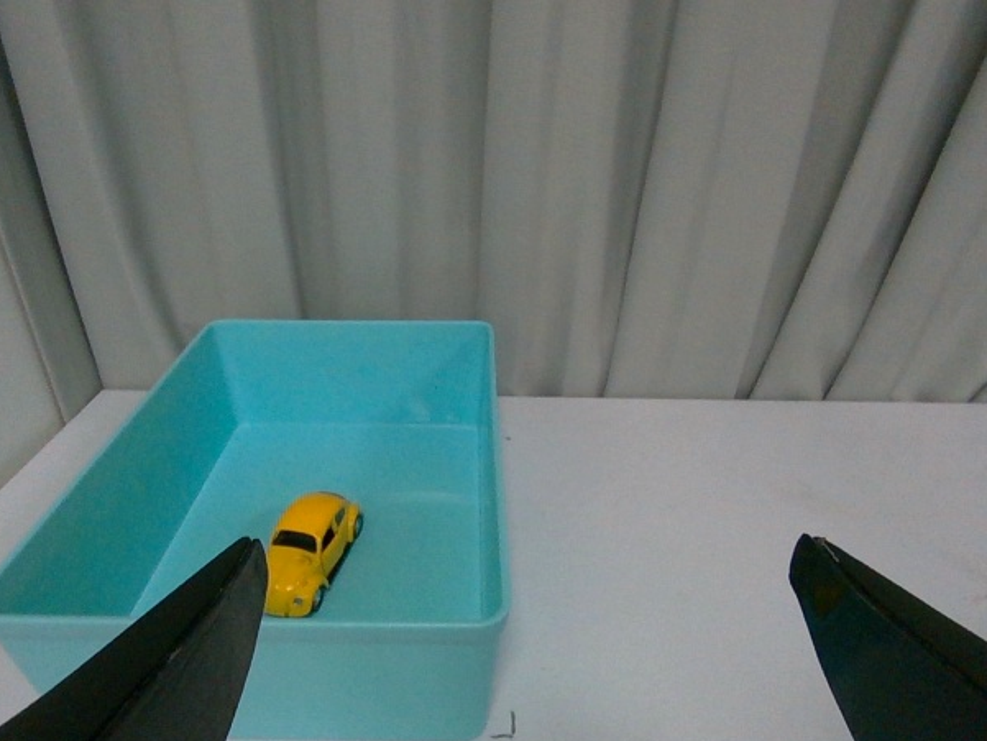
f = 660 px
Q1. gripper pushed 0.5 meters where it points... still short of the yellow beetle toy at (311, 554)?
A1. nope

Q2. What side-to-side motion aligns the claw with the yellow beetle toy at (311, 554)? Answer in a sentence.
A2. Compared with the fingertips, the yellow beetle toy at (311, 554) sits off to the side by 0.097 meters to the left.

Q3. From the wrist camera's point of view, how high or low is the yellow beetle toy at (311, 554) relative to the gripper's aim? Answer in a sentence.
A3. For the arm to point straight at the yellow beetle toy at (311, 554), its up/down shift in the gripper's own frame is 0.201 meters down.

